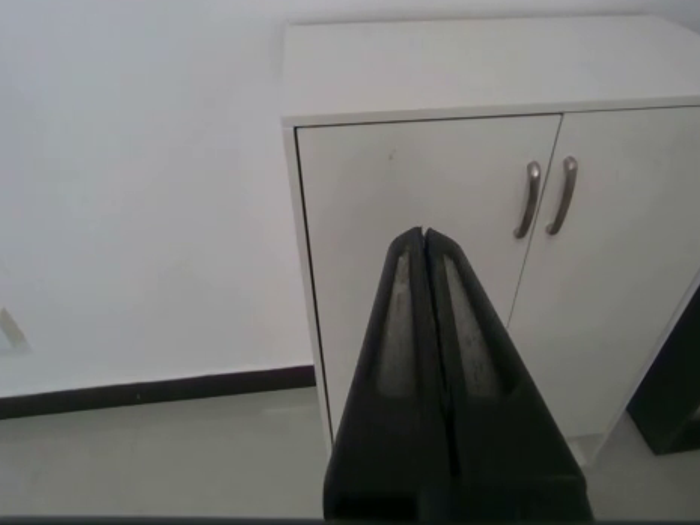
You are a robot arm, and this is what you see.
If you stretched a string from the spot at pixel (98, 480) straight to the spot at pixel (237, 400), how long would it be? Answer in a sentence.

It comes to 29.7 centimeters.

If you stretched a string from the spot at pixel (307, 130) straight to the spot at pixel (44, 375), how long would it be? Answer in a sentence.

It comes to 90.0 centimeters.

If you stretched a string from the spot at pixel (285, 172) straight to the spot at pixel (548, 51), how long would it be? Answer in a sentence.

It comes to 41.2 centimeters.

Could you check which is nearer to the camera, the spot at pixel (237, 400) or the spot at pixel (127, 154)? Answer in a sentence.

The spot at pixel (127, 154) is in front.

